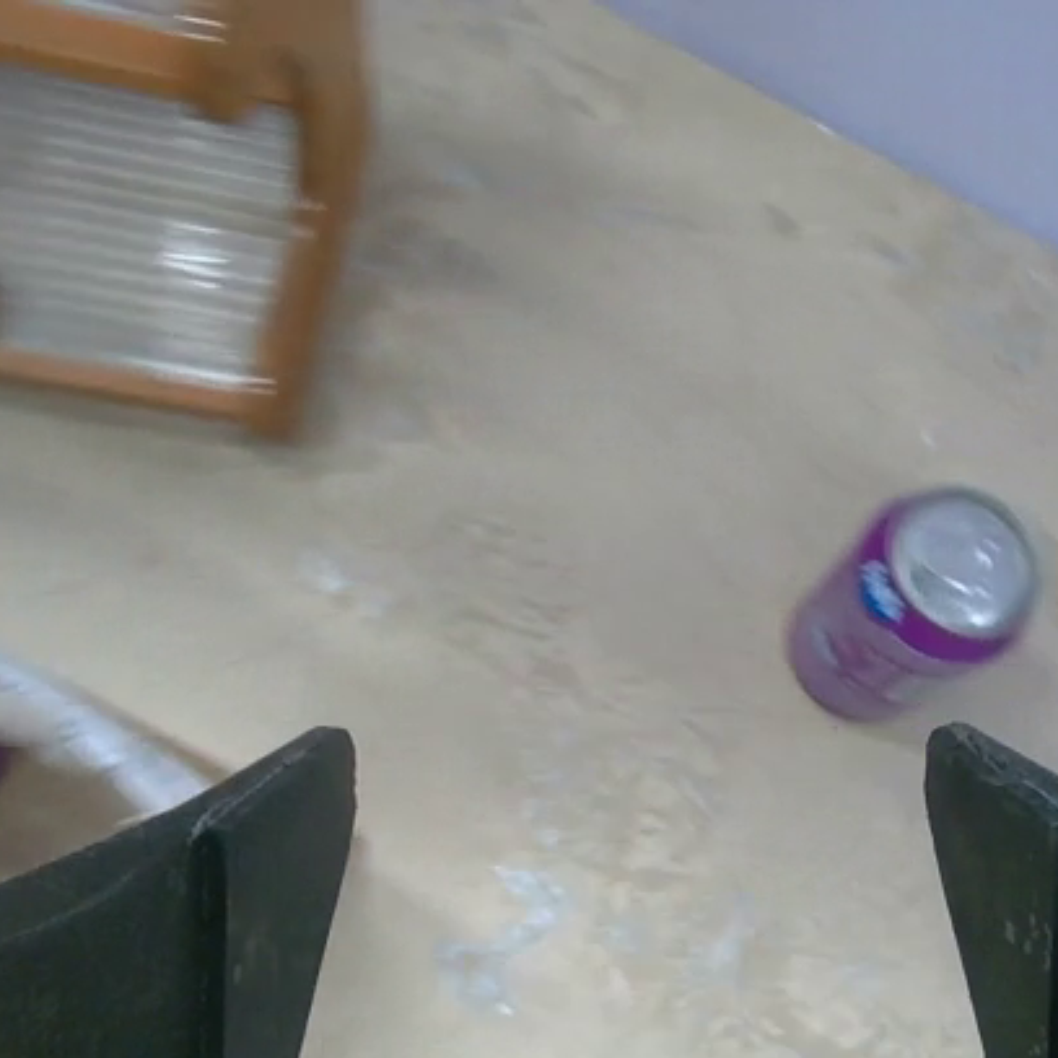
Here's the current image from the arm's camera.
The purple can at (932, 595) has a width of 6 cm.
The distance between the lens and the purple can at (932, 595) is 34 cm.
